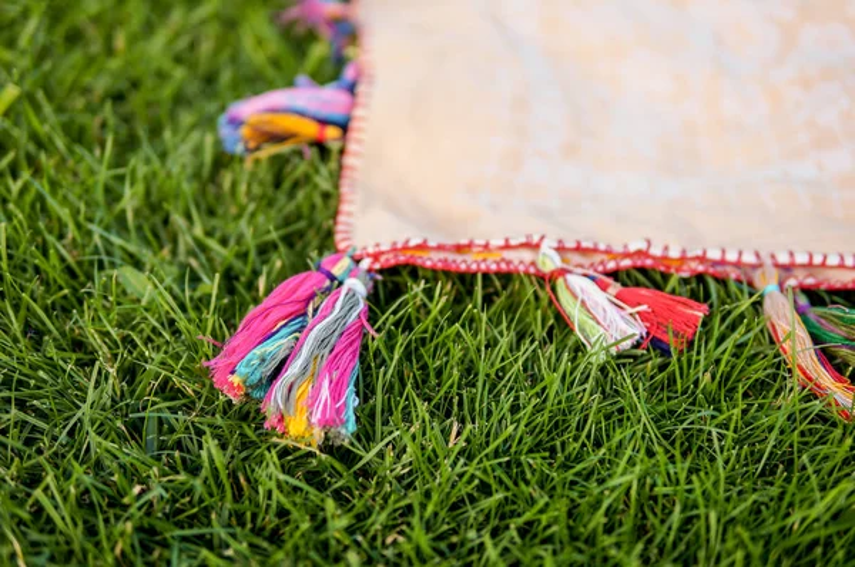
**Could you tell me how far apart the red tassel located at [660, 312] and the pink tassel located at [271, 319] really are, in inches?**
6.9

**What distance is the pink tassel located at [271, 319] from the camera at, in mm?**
558

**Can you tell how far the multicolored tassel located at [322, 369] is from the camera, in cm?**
53.7

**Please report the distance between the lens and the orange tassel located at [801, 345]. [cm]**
56.4

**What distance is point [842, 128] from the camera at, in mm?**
636

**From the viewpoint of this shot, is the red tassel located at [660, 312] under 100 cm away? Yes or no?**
Yes.

